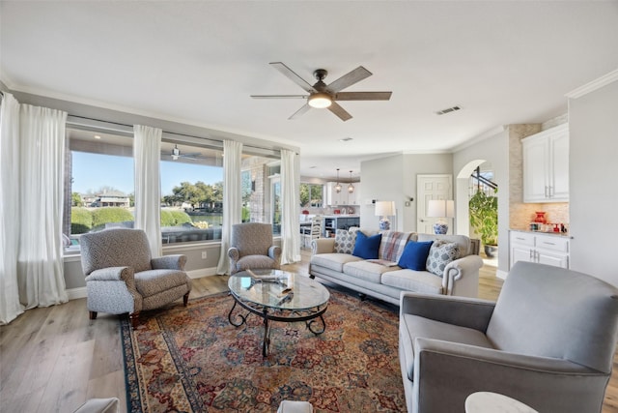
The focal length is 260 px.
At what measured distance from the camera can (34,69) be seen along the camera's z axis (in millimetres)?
2605

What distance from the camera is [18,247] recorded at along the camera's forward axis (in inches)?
117

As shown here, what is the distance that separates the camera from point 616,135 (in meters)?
2.66

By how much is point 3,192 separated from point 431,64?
4.47 metres

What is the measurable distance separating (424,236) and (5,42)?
4.65 meters

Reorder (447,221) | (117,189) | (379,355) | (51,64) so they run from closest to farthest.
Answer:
1. (379,355)
2. (51,64)
3. (117,189)
4. (447,221)

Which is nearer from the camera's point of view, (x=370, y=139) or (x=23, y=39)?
(x=23, y=39)

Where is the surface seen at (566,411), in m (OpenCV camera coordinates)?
(1.06, 0.84, 1.06)

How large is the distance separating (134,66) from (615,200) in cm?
504

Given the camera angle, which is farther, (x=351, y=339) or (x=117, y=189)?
(x=117, y=189)

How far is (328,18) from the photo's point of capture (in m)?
1.89

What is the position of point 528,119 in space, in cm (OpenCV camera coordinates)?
(349, -138, 411)

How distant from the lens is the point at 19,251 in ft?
9.78

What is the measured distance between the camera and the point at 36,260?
3023mm

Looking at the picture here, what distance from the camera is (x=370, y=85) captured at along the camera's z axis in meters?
2.92

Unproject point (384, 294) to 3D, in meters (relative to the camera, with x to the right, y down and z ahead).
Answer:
(0.88, 1.03, 3.02)

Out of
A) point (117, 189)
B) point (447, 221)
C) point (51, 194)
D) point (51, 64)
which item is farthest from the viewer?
point (447, 221)

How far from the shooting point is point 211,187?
4734 millimetres

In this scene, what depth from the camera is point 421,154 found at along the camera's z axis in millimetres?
6316

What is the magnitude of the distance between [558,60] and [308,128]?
10.4ft

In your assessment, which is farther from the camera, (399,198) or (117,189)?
(399,198)

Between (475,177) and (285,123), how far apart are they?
222 inches

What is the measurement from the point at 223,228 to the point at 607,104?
5.21 metres
